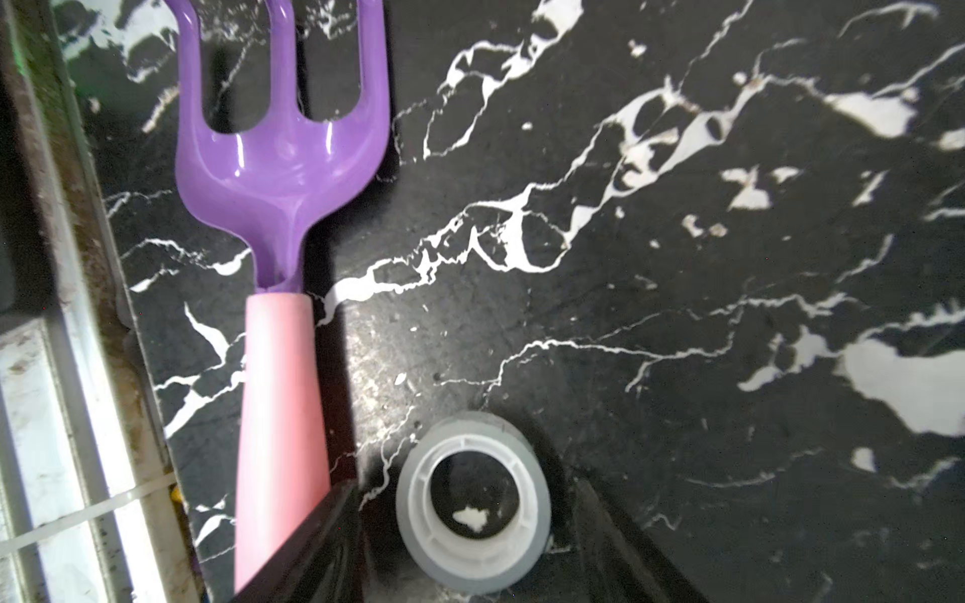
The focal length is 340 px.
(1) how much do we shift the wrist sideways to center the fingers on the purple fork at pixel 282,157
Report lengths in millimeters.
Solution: 58 to the left
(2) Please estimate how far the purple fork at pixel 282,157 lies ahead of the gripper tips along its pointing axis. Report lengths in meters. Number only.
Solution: 0.049
